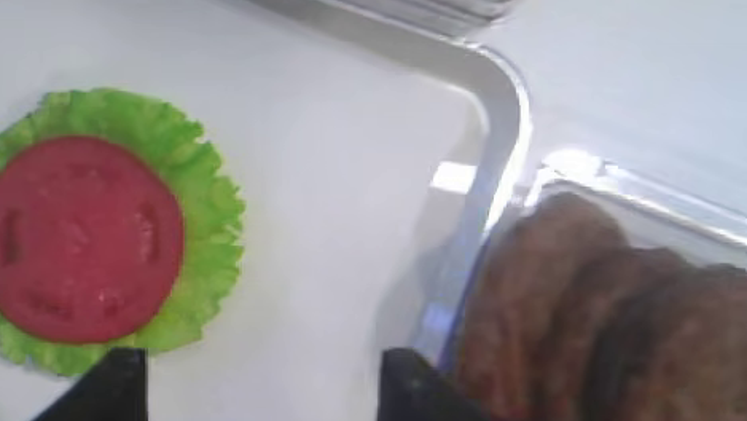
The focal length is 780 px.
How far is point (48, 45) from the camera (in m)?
0.33
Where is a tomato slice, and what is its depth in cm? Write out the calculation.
Pixel: (78, 227)
Opposite edges: (78, 137), (78, 342)
Apparent size = 342 - 137 = 205 px
True size ≈ 8.1 cm
Distance = focal length · true size / apparent size = 780 · 8.1 / 205 = 30.8 cm
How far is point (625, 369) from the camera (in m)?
0.26
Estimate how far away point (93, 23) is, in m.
0.33
